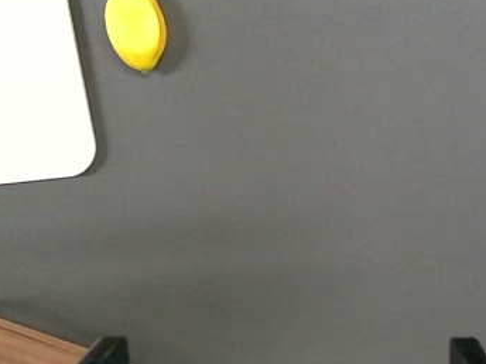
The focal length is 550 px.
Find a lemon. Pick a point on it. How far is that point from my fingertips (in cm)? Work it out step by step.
Where the fingertips would meet: pixel (283, 348), depth ≈ 15.5 cm
Lemon: pixel (133, 16), depth ≈ 53.5 cm
Forward = object depth - fingertip depth = 53.5 - 15.5 = 38.0 cm
Right of the fingertips ≈ -17.2 cm
Down from the fingertips ≈ -19.7 cm
Distance = sqrt(forward^2 + right^2 + down^2) = sqrt(38.0^2 + (-17.2)^2 + (-19.7)^2) = 46.1 cm
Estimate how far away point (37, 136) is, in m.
0.596
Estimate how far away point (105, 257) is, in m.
0.628
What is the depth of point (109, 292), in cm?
63.7
